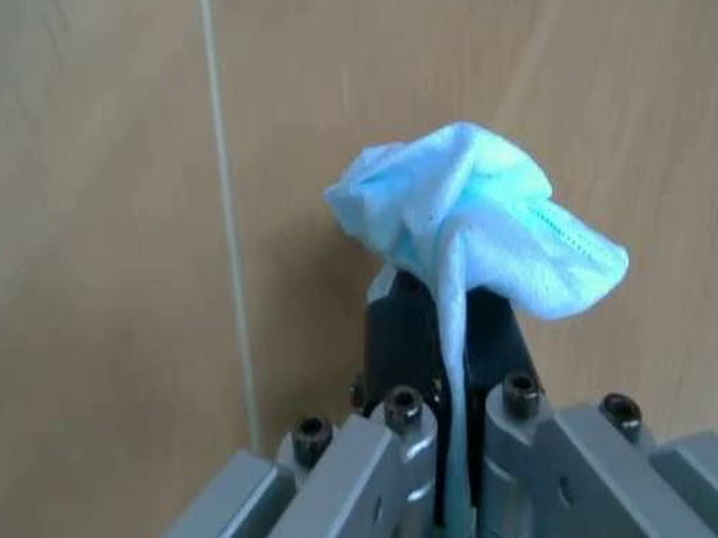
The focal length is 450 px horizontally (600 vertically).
[request] what depth is point x=488, y=216 at
[reply] approximately 4.7 inches
[request] Where along the depth axis is point x=434, y=236, counting from the camera?
[reply] approximately 4.8 inches
[request] What depth does the camera see point x=534, y=191 at?
[reply] approximately 5.1 inches
[request] Measure how far point x=439, y=152 and point x=534, y=191 are from each other.
[reply] approximately 1.1 inches
[request] distance from camera to point x=455, y=167?
[reply] approximately 5.0 inches
